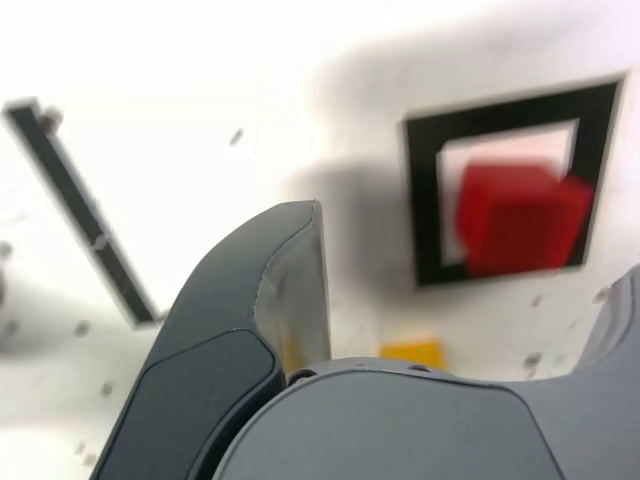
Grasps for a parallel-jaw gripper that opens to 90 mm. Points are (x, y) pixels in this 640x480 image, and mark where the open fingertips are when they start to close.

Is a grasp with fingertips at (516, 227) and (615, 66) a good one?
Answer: No

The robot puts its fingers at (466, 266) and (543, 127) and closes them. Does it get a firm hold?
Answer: Yes

